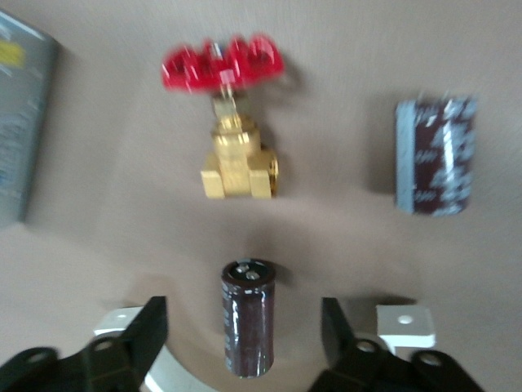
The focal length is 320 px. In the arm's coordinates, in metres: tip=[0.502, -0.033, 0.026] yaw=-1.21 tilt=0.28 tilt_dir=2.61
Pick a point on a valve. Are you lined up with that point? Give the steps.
Valve: pixel (241, 167)
Spot straight below the gripper: (245, 314)
Gap right in the picture: about 0.000 m
Gap up in the picture: about 0.079 m
Picture right, in the arm's axes = (cos(yaw), sin(yaw)) = (cos(-1.21), sin(-1.21)) = (0.353, -0.936)
Picture up, in the arm's axes = (-sin(yaw), cos(yaw)) = (0.936, 0.353)
Move = gap right * picture right + gap up * picture up = 0.000 * (0.353, -0.936) + 0.079 * (0.936, 0.353) = (0.074, 0.028) m
New position = tip + move = (0.502, -0.033) + (0.074, 0.028) = (0.576, -0.005) m
Length of the move = sqrt(0.074^2 + 0.028^2) = 0.079 m
Lined up (within 0.02 m)? 0.079 >= 0.02, so no
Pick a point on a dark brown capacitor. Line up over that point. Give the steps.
Dark brown capacitor: pixel (247, 278)
Spot straight below the gripper: (245, 314)
Gap right in the picture: about -0.001 m
Gap up in the picture: about 0.017 m
Picture right, in the arm's axes = (cos(yaw), sin(yaw)) = (cos(-1.21), sin(-1.21)) = (0.353, -0.936)
Picture up, in the arm's axes = (-sin(yaw), cos(yaw)) = (0.936, 0.353)
Move = gap right * picture right + gap up * picture up = -0.001 * (0.353, -0.936) + 0.017 * (0.936, 0.353) = (0.016, 0.007) m
New position = tip + move = (0.502, -0.033) + (0.016, 0.007) = (0.518, -0.026) m
Length of the move = sqrt(0.016^2 + 0.007^2) = 0.017 m
Lined up before moving (within 0.02 m)? 0.017 < 0.02, so yes
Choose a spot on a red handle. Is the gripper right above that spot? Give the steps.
Red handle: pixel (243, 64)
Spot straight below the gripper: (245, 314)
Gap right in the picture: about 0.008 m
Gap up in the picture: about 0.121 m
Picture right, in the arm's axes = (cos(yaw), sin(yaw)) = (cos(-1.21), sin(-1.21)) = (0.353, -0.936)
Picture up, in the arm's axes = (-sin(yaw), cos(yaw)) = (0.936, 0.353)
Move = gap right * picture right + gap up * picture up = 0.008 * (0.353, -0.936) + 0.121 * (0.936, 0.353) = (0.116, 0.035) m
New position = tip + move = (0.502, -0.033) + (0.116, 0.035) = (0.618, 0.002) m
Length of the move = sqrt(0.116^2 + 0.035^2) = 0.121 m
Lined up (within 0.02 m)? 0.121 >= 0.02, so no
